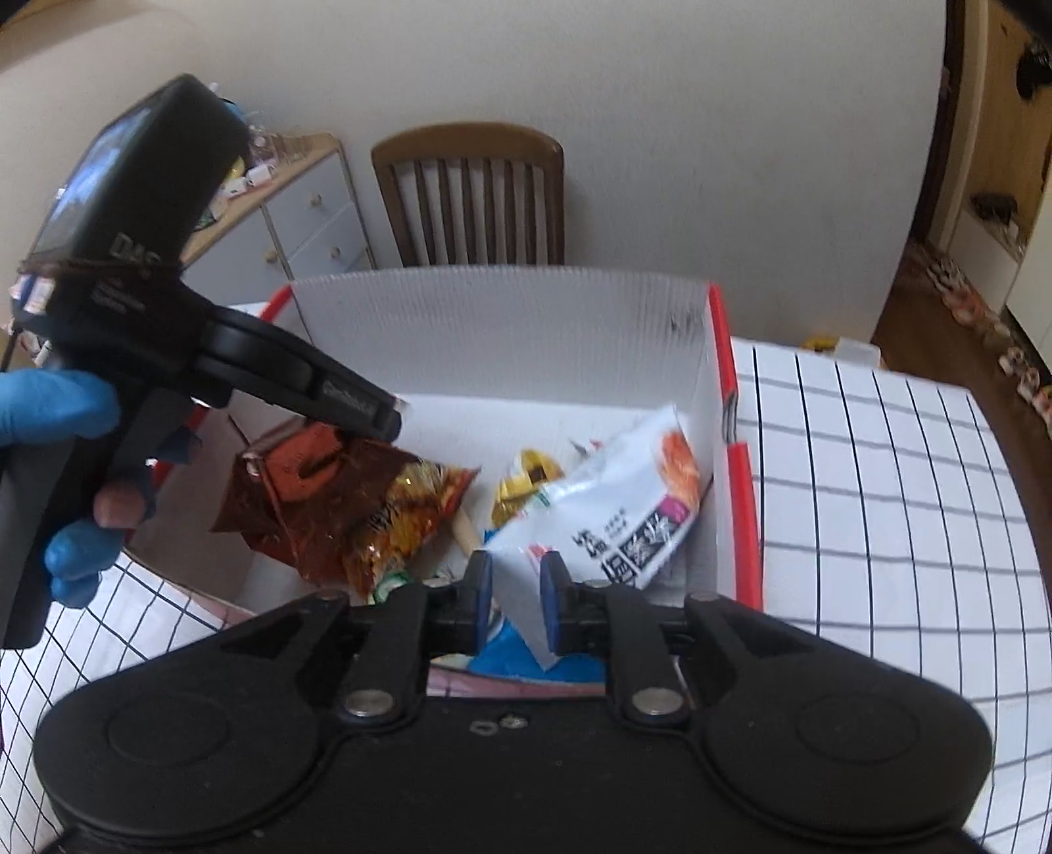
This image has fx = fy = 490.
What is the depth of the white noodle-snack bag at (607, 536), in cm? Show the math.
Actual size ≈ 5.9 cm
Edges: (559, 480), (647, 582)
Apparent size = √((647 - 559)² + (582 - 480)²) = 135 px
Distance from the camera = focal length · actual size / apparent size = 490 · 5.9 / 135 = 21.4 cm
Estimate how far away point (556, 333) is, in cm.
29.6
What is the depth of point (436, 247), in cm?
108.3
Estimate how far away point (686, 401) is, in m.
0.314
